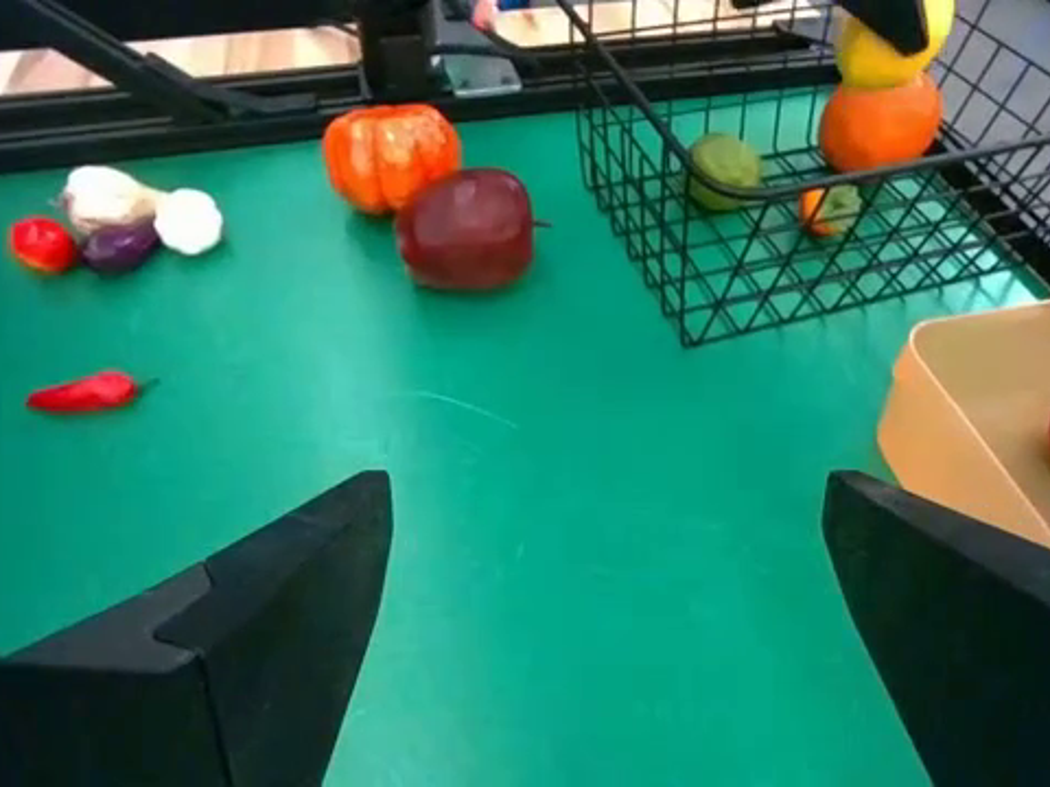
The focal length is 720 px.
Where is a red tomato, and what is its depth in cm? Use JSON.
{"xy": [40, 239], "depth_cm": 40.2}
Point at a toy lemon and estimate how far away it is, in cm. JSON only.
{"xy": [871, 64], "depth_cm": 38.3}
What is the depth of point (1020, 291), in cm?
42.8
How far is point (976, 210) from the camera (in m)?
0.478
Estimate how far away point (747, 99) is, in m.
0.561
